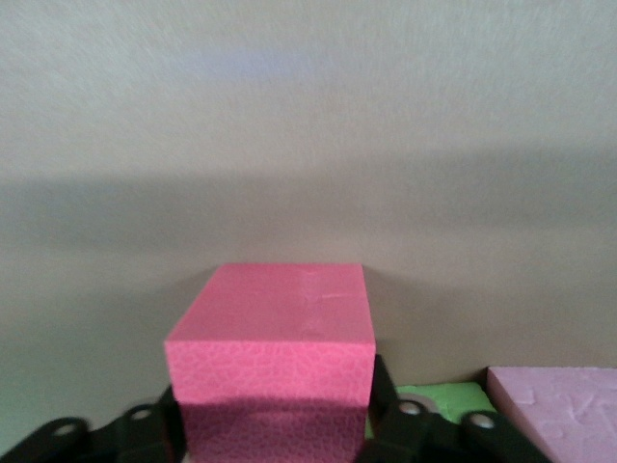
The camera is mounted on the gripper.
* **the pale pink block at [271, 351] distance from fingertips:** 68 millimeters
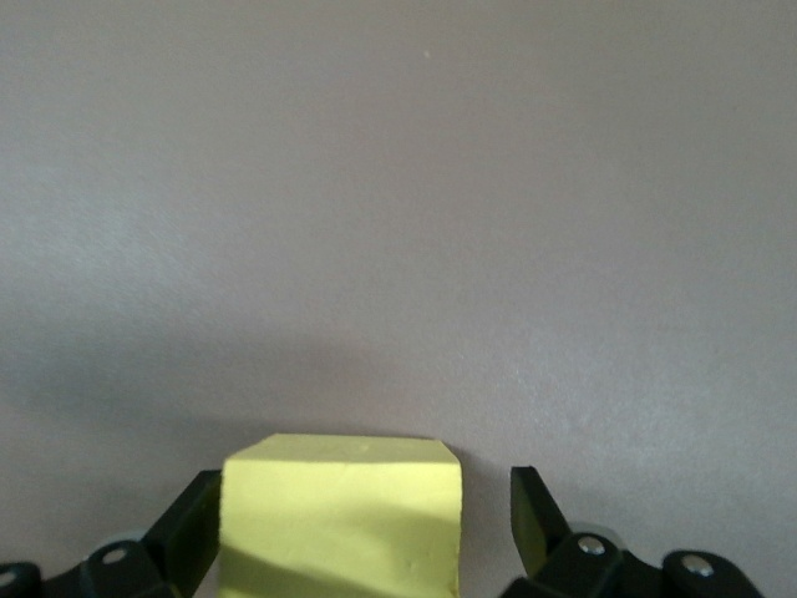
* **the yellow block at [330, 516] distance from fingertips:** 39 millimeters
